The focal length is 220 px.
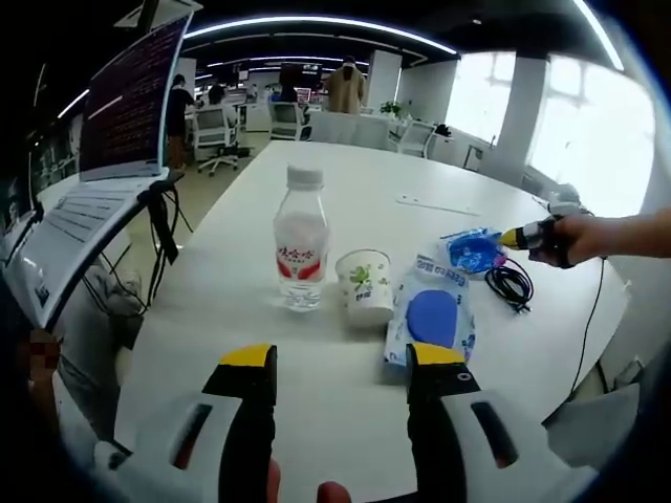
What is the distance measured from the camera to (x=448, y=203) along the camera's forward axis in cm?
60.8

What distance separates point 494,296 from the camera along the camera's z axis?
0.324 metres

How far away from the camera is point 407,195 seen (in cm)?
59.9

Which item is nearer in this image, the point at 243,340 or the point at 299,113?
the point at 243,340

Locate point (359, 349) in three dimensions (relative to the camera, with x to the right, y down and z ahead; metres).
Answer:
(0.019, 0.113, 0.234)

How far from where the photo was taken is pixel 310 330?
0.803 ft

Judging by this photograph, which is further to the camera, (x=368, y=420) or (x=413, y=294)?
(x=413, y=294)

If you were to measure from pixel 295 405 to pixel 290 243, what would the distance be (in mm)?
158

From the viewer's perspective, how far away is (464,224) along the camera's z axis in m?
0.520

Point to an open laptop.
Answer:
[100, 157]

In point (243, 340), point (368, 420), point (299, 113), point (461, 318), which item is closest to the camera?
point (368, 420)

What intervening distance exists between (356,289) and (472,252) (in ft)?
0.824

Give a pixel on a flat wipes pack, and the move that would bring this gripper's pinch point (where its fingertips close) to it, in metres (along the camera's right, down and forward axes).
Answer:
(430, 320), offset (0.117, 0.041, 0.137)

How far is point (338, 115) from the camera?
1029mm

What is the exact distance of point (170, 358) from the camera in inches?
6.79

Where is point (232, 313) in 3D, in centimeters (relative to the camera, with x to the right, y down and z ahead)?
(-13.6, 7.9, 24.2)

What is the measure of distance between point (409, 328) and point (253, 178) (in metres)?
0.542

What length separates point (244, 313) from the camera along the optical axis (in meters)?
0.246

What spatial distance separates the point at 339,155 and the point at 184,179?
252.2 cm
